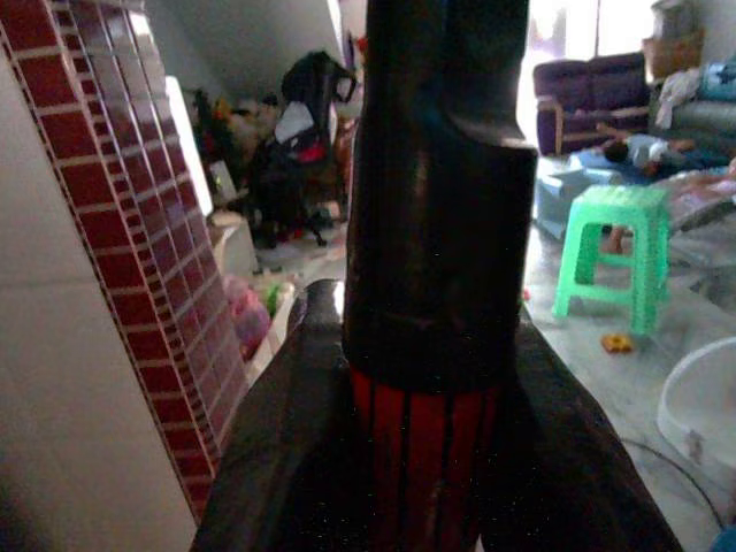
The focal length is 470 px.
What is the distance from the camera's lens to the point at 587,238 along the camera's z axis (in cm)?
157.3

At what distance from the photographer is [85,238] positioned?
523 mm

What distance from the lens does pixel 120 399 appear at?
61.2 centimetres

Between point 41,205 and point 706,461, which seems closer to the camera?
point 41,205

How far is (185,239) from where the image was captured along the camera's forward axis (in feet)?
2.058

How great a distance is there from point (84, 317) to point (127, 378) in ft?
0.305

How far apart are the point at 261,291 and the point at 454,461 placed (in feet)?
3.742

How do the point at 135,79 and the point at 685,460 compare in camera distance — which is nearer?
the point at 135,79

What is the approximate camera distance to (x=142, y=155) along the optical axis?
54.7cm

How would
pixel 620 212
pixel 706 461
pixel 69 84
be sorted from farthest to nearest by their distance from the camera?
pixel 620 212
pixel 706 461
pixel 69 84

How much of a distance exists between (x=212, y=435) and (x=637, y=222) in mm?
1230

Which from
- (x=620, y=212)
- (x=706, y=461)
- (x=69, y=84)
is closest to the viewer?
(x=69, y=84)

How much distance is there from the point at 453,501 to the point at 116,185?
0.537m

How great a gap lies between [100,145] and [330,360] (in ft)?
1.716

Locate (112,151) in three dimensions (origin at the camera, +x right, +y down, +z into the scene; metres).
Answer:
(-0.273, -0.131, 0.495)

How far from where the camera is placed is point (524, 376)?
61 millimetres

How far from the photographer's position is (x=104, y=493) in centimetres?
69.1

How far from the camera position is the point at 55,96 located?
46.0 centimetres

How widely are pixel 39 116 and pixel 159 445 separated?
427 mm

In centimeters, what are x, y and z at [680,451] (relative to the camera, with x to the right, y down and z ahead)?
(66.6, 38.0, 100.0)

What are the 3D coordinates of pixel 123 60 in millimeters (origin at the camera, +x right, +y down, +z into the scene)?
(-276, -240, 522)

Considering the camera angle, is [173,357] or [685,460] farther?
[685,460]

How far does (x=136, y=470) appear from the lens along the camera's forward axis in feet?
2.173
